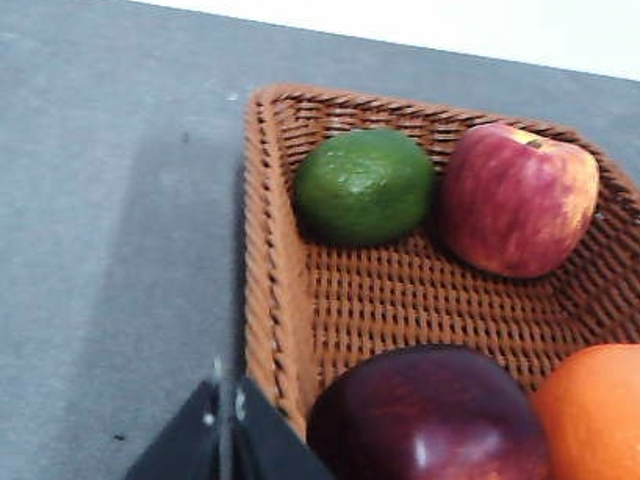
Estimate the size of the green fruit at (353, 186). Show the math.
Real size ≈ 7.0 cm
Edge pixels: (294, 186), (432, 186)
Size in pixels = 432 - 294 = 138 px
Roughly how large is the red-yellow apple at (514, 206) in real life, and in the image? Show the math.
Real size ≈ 6.9 cm
Edge pixels: (496, 272), (535, 135)
Size in pixels = sqrt((535 - 496)^2 + (272 - 135)^2) = 142 px
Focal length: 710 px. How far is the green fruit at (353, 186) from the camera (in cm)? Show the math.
Distance from the camera = focal length * real size / size in pixels = 710 * 7.0 / 138 = 36.0 cm
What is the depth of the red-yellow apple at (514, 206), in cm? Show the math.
Distance from the camera = focal length * real size / size in pixels = 710 * 6.9 / 142 = 34.5 cm
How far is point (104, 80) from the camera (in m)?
0.532
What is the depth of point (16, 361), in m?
0.281
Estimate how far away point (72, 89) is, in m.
0.509
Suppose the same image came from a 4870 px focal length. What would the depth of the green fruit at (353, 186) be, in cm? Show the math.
Distance from the camera = focal length * real size / size in pixels = 4870 * 7.0 / 138 = 247.0 cm
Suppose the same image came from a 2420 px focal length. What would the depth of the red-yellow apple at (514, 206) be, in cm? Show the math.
Distance from the camera = focal length * real size / size in pixels = 2420 * 6.9 / 142 = 117.6 cm
